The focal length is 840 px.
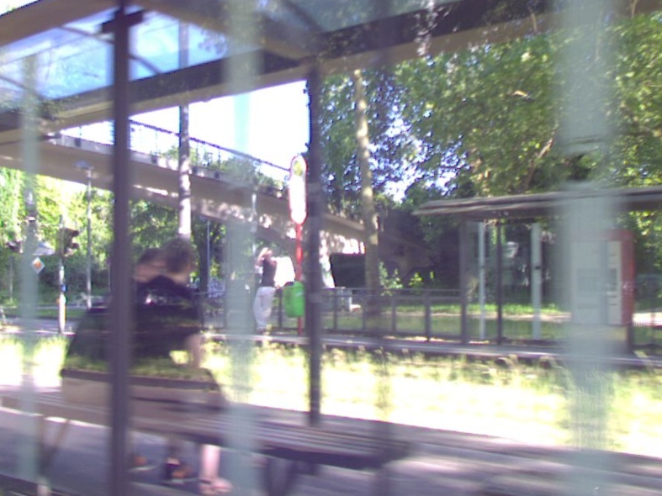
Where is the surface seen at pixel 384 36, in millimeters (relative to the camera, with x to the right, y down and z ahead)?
(166, -663, 2755)

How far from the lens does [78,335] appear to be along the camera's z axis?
4.11 meters

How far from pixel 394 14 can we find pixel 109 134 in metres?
1.40

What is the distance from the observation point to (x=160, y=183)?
3444 mm

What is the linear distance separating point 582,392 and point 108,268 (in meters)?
8.30

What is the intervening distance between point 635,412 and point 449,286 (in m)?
35.2

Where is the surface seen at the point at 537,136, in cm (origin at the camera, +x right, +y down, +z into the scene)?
(553, -296, 2374)

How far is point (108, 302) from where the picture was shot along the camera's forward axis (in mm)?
4250

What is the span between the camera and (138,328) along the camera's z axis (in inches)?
151

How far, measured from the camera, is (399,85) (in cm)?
278

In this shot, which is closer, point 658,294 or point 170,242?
point 658,294

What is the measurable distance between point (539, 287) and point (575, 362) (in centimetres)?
380

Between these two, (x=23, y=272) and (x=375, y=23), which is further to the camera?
(x=23, y=272)

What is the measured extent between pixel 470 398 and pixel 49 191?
20.7 feet

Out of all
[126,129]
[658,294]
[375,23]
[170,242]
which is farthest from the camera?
[170,242]

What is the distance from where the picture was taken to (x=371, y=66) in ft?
8.56

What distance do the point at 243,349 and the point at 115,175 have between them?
40.1ft

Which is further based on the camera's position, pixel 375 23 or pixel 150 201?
pixel 150 201

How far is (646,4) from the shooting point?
7.77ft

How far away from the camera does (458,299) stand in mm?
41539

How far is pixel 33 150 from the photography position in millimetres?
3981

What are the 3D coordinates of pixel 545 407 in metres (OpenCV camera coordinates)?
(2.17, 1.59, 8.90)

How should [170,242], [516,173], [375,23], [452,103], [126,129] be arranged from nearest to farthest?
[375,23] → [126,129] → [170,242] → [452,103] → [516,173]
